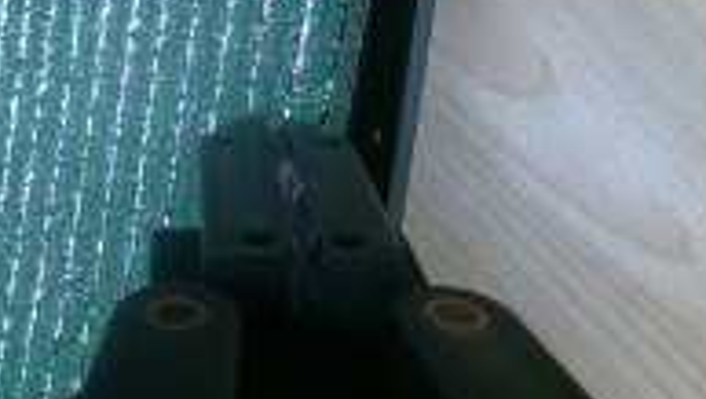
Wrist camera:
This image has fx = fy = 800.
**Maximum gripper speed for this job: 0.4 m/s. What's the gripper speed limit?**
The gripper speed limit is 0.4 m/s.

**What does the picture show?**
It shows a dark gripper over a green surface with whitish streaks, next to a pale wood-grain surface.

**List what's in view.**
A dark gripper, a green streaked surface, a dark border and a pale wood-grain surface.

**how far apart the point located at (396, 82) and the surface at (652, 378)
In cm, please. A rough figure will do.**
12 cm.

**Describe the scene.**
A dark gripper with two arms and a closed pair of jaws reaches in from the bottom of the view. On the left is a green surface with rows of whitish, glittery streaks, bordered on its right by a dark edge. Beyond that edge, on the right, is a pale surface with a wood-grain pattern.

